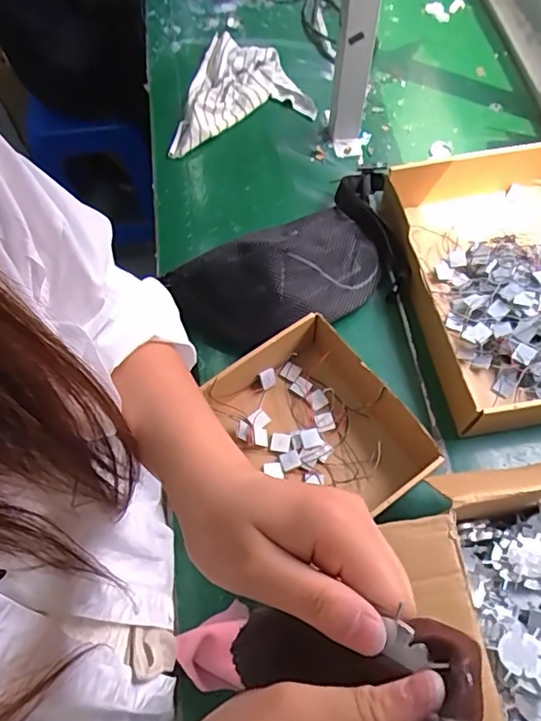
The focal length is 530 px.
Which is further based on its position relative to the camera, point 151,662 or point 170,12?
point 170,12

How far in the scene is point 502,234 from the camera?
71.1 centimetres

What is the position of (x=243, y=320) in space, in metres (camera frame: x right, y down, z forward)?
(-0.032, -0.047, 0.625)

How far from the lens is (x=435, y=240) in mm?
733

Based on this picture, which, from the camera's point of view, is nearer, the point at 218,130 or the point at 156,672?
the point at 156,672

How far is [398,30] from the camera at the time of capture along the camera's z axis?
3.142 feet

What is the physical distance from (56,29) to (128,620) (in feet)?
3.95

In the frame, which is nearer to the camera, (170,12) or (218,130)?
(218,130)

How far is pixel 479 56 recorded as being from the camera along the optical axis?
3.128 feet

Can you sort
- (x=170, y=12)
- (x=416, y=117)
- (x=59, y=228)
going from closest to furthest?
(x=59, y=228) < (x=416, y=117) < (x=170, y=12)

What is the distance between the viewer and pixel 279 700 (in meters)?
0.18

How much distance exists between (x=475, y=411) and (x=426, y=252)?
279 mm

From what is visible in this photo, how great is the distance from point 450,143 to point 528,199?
0.17m

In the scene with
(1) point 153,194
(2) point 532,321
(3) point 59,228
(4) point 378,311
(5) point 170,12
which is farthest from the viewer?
(5) point 170,12

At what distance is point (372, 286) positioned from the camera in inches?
27.01

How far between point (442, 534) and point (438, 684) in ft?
0.82

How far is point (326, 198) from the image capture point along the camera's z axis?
77.9 cm

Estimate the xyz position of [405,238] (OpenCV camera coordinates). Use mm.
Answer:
(167, -150, 656)

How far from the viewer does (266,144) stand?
31.64 inches

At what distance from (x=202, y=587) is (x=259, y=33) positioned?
926 mm

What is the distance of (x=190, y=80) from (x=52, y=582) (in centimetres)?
84.9

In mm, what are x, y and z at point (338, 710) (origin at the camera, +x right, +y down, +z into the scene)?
(22, 113, 172)

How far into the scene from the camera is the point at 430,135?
84.9 centimetres
